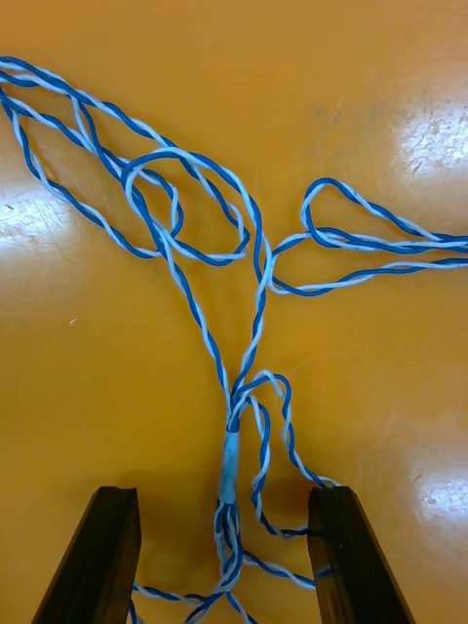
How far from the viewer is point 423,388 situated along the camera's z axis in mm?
100

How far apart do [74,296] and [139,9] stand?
6.6 cm

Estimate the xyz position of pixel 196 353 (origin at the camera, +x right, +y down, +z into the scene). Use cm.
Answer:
(-0.8, 1.1, 9.9)

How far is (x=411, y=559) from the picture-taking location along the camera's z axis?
0.111 m

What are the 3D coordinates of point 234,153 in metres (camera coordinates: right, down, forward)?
(0.002, -0.036, 0.088)

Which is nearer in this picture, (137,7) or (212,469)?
(137,7)

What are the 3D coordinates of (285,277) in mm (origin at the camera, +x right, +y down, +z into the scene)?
(14, -8, 94)

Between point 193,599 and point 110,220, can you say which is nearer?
point 110,220

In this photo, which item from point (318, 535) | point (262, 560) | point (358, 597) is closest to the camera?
point (358, 597)

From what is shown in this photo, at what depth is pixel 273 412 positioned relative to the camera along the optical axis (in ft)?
0.334

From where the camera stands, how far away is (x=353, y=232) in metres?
0.092

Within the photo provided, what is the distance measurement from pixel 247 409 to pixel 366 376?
32 millimetres

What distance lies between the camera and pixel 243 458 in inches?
4.12

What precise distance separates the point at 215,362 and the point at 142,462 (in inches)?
1.41

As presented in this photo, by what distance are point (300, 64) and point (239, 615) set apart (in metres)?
0.151

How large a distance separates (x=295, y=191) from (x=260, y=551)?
3.94 inches

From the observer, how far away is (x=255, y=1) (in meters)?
0.083

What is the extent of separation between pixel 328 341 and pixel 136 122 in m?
0.068

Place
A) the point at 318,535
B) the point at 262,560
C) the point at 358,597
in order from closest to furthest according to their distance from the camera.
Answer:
the point at 358,597
the point at 318,535
the point at 262,560

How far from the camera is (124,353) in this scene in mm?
99

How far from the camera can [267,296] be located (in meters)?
0.095

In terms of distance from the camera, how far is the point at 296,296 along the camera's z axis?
0.095 meters
